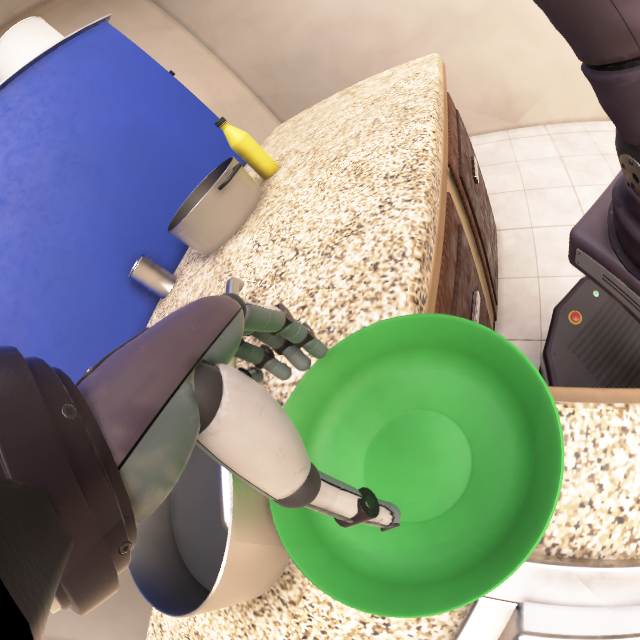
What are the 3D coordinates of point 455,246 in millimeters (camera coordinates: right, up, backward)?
(242, 131, -468)

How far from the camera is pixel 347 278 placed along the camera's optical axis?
33.6 centimetres

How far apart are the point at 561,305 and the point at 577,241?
55.5 centimetres

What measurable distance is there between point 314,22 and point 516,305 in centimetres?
210.6

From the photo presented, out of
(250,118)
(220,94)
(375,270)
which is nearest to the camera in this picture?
(375,270)

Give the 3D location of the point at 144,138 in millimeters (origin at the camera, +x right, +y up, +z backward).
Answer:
(-587, 607, -710)

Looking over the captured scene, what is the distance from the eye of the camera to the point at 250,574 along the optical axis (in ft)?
0.521

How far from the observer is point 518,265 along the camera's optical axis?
3.531 feet

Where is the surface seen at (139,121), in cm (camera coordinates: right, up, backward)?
(-61.1, 67.2, -68.2)

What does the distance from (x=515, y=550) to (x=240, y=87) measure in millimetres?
2709

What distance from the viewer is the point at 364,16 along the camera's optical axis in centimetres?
108.3

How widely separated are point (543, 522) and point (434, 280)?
27.9cm

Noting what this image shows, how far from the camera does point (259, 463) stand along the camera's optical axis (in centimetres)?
8.2

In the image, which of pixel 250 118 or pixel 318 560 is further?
pixel 250 118

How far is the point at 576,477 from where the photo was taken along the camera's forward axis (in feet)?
0.375

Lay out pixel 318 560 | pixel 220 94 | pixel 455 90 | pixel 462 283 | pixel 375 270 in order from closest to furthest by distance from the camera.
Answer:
pixel 318 560
pixel 375 270
pixel 462 283
pixel 455 90
pixel 220 94

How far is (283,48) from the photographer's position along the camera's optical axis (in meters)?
1.427

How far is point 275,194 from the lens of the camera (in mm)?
626

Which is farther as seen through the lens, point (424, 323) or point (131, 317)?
point (131, 317)

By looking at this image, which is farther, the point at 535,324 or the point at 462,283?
the point at 535,324

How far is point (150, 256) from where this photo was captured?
77.9cm

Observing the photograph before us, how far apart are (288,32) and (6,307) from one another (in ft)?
7.316

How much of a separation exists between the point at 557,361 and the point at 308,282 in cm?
75.4
